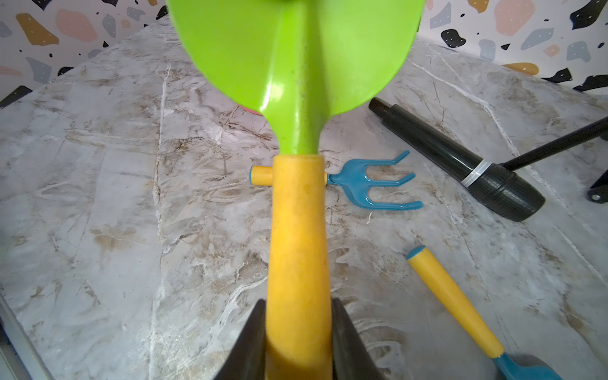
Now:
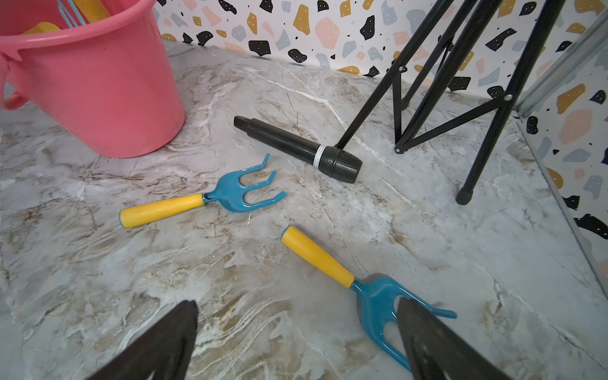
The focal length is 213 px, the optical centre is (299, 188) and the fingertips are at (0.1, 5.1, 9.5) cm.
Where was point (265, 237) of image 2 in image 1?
[385, 245]
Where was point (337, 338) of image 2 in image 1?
out of view
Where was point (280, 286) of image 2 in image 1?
[395, 310]
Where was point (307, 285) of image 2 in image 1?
[429, 325]
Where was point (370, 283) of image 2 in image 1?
[524, 366]
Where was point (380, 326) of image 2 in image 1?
out of view
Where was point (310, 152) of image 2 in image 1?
[466, 164]
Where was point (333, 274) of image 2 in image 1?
[472, 331]
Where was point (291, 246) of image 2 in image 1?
[421, 272]
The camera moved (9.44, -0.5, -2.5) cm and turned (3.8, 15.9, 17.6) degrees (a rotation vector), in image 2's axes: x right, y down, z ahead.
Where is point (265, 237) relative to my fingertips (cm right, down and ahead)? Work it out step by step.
In image 1: (385, 245)
Lens distortion: small
Without the rotation = (385, 245) rotated by (-3.8, -15.9, -17.6) degrees = (337, 237)
Shift in x = 337 - 265 = 72 px
Pixels from centre = 337 - 299 = 38 px
Depth = (focal length * move right - pixels from centre * move ahead) / shift = (213 * 9.44 - 38 * (-2.5)) / 72 = (2010.72 - (-95)) / 72 = 2105.72 / 72 = 29.2 cm
Right of the camera ~ -4.6 cm
Down from the camera ~ 6.2 cm
From the fingertips = (right, down, depth) - fingertips = (-4.6, 6.2, 29.2) - (0.1, 5.1, 9.5) = (-4.7, 1.1, 19.7) cm
Would closing now pinch that exact spot? no
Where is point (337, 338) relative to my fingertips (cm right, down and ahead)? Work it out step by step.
In image 1: out of view, so can't triangulate
Depth ~ 24.0 cm
Right of the camera ~ 4.2 cm
Down from the camera ~ 15.7 cm
From the fingertips = (right, down, depth) - fingertips = (4.2, 15.7, 24.0) - (0.1, 5.1, 9.5) = (4.1, 10.6, 14.5) cm
Would closing now pinch that exact spot? no
